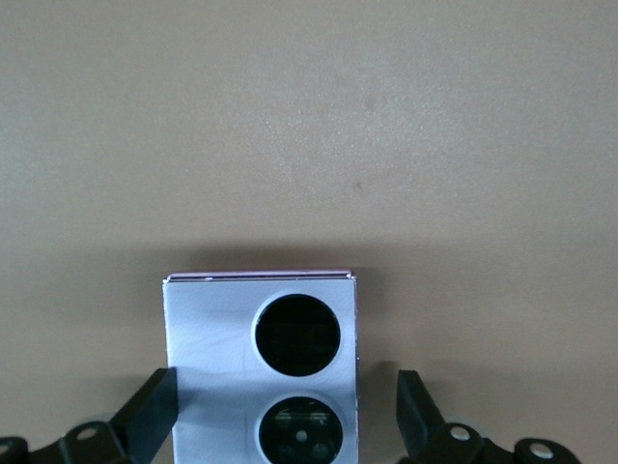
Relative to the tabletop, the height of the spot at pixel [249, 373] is 0.016 m.
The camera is 0.152 m above the tabletop.
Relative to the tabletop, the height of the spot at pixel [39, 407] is 0.000 m.
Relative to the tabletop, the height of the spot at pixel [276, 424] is 0.016 m.
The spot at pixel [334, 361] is 0.016 m above the tabletop.
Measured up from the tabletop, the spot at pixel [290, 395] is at 0.016 m.
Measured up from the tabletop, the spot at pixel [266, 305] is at 0.016 m.
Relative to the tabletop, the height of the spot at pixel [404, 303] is 0.000 m.
